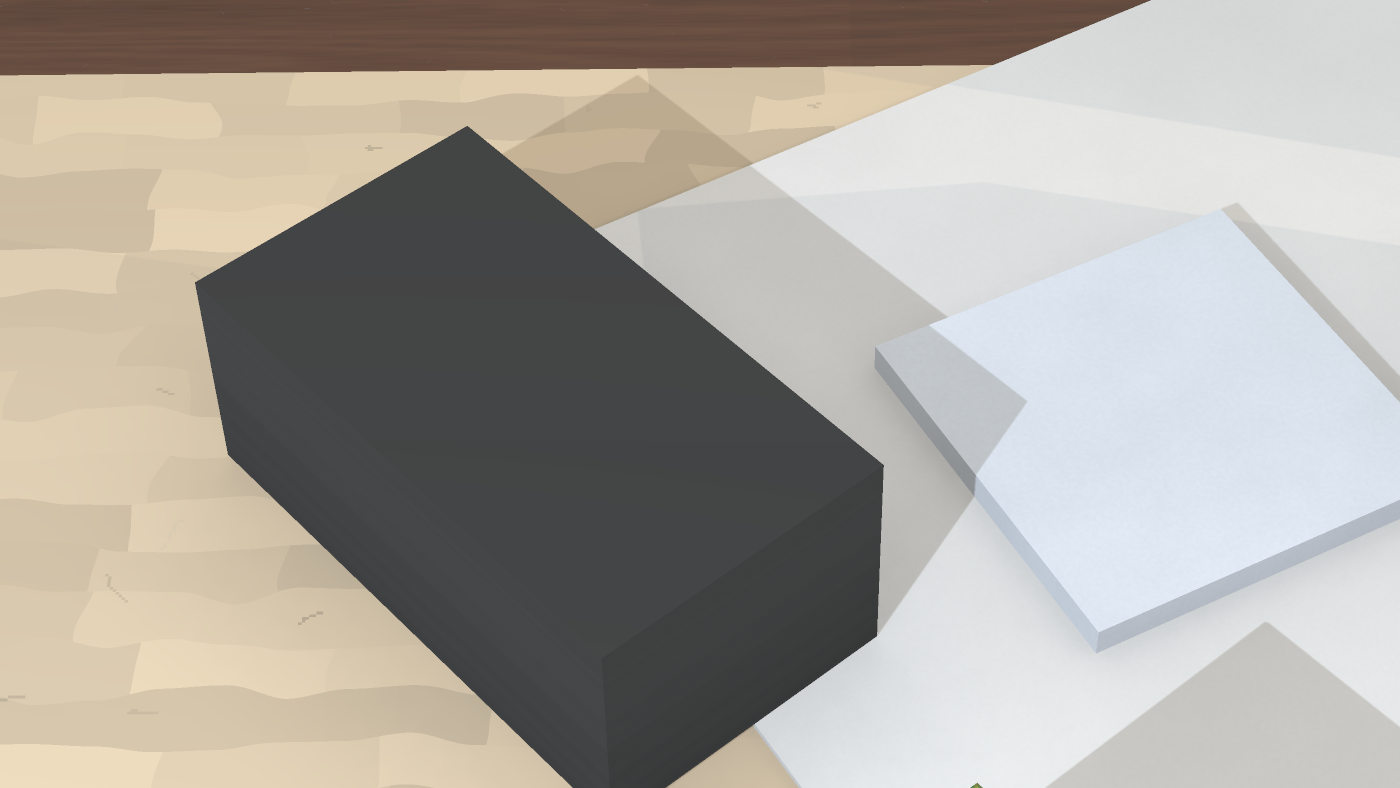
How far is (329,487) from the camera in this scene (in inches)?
21.17

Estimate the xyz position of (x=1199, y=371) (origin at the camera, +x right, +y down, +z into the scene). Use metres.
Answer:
(0.091, -0.004, 0.573)

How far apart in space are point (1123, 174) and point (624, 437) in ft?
0.495

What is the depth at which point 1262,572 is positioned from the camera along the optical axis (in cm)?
54.5

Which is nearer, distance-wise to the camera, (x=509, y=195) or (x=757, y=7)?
(x=509, y=195)

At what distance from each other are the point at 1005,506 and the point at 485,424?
3.85 inches

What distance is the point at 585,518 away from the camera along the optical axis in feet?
1.642

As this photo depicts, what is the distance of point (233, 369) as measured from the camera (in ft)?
1.789

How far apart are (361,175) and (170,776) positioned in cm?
14.8

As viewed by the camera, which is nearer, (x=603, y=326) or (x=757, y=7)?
(x=603, y=326)

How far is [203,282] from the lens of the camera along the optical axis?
21.19 inches

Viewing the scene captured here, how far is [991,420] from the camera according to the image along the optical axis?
1.856ft

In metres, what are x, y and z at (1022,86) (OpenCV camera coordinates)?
(0.065, -0.062, 0.636)

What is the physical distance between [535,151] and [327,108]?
4.5 centimetres

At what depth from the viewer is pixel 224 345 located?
0.543 metres

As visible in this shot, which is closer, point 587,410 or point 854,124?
point 587,410

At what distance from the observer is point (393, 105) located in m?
0.637
